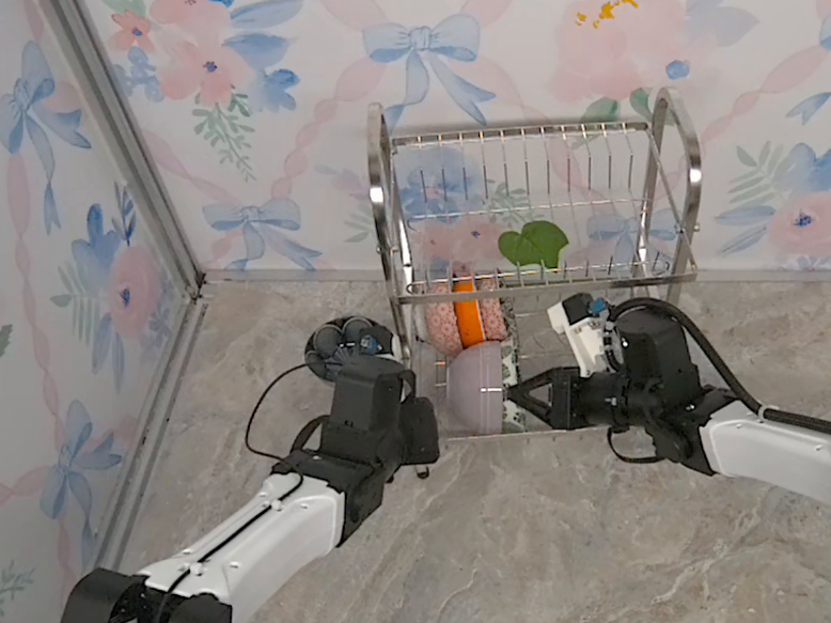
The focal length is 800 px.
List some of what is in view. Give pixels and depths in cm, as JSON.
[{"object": "green leaf rack ornament", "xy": [541, 243], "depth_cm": 88.5}]
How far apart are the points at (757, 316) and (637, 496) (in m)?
0.369
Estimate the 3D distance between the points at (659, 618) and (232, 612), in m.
0.558
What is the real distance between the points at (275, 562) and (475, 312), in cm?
50.4
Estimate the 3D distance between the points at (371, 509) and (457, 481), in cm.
32.8
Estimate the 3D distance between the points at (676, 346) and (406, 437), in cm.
28.4
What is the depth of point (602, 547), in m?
0.953
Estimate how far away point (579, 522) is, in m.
0.974
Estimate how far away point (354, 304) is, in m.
1.197
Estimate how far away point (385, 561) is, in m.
0.941
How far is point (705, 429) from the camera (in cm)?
72.6
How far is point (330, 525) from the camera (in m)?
0.625
